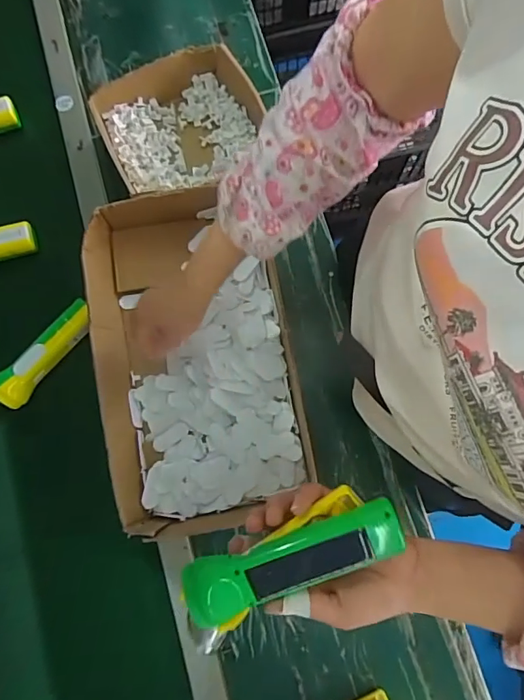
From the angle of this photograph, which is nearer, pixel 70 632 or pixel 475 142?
pixel 475 142

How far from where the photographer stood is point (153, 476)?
55.7 centimetres

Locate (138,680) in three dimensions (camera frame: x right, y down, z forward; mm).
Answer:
(-154, 410, 570)

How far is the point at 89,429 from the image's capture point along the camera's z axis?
0.86 meters

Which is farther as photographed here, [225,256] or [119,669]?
[119,669]

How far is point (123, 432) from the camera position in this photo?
1.916 feet

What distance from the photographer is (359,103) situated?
13.91 inches

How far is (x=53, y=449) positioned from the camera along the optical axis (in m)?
0.82

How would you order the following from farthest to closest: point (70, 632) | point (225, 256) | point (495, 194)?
point (70, 632) > point (225, 256) > point (495, 194)

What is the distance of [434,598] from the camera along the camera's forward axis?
0.34 metres

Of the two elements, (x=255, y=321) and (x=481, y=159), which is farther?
(x=255, y=321)

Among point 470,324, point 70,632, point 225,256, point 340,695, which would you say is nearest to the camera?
point 470,324

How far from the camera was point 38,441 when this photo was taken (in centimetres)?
82.3

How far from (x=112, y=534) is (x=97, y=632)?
15.5 centimetres

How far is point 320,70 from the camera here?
35.4cm

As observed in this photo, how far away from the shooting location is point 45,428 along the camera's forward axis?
2.744 ft

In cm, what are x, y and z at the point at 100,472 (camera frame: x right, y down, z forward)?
(-29.1, 22.1, 83.0)

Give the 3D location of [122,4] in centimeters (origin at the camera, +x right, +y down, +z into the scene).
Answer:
(-22.5, -55.7, 74.3)

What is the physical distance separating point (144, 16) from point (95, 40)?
0.286 feet

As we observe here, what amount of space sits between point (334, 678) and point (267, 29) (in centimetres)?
164.5

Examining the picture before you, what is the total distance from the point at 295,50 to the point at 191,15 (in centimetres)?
72.7

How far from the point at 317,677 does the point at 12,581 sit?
0.46 meters

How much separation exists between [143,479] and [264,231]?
1.108 feet
